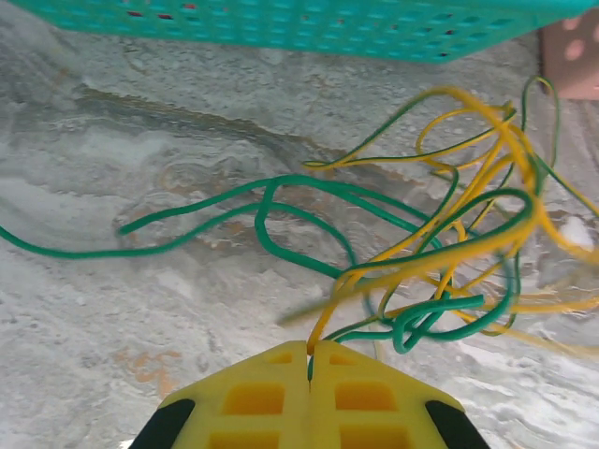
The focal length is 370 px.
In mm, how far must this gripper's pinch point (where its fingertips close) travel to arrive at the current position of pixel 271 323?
76

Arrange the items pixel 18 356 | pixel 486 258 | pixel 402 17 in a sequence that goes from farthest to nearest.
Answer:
pixel 486 258, pixel 18 356, pixel 402 17

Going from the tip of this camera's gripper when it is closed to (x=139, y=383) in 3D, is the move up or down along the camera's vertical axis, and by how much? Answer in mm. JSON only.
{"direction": "down", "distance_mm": 34}

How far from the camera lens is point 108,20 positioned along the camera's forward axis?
0.143 m

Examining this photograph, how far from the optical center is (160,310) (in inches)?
6.34

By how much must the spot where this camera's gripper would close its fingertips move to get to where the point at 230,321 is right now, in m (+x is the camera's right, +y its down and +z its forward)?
(-0.034, 0.008, 0.072)

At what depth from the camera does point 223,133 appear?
16.9 centimetres

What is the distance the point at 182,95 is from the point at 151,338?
110 millimetres

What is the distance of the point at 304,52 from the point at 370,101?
39 mm

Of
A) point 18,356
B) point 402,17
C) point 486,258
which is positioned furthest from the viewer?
point 486,258

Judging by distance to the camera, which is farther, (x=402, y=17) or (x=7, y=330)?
(x=7, y=330)

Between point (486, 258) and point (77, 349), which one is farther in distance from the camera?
point (486, 258)

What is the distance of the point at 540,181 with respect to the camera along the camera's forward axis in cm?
18.7

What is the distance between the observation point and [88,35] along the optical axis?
0.164 metres

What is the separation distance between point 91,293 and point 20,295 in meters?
0.029

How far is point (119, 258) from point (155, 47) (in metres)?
0.098

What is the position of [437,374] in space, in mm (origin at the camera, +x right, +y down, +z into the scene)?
(64, 72, 175)

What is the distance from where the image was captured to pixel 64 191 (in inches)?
6.25

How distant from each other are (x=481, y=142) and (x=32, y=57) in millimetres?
214

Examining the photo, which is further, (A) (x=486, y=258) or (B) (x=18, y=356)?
(A) (x=486, y=258)

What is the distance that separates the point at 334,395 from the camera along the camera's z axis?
0.219 feet

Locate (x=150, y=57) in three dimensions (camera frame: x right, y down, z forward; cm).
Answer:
(-7.0, -7.7, 16.7)

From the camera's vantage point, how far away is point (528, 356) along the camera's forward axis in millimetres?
182

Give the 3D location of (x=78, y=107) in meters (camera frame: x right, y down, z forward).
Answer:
(-0.100, -0.052, 0.161)

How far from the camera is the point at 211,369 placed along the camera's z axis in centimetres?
16.2

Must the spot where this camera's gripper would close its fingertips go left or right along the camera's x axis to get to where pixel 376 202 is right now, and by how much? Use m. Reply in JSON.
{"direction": "right", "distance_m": 0.033}

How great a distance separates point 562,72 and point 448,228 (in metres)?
0.095
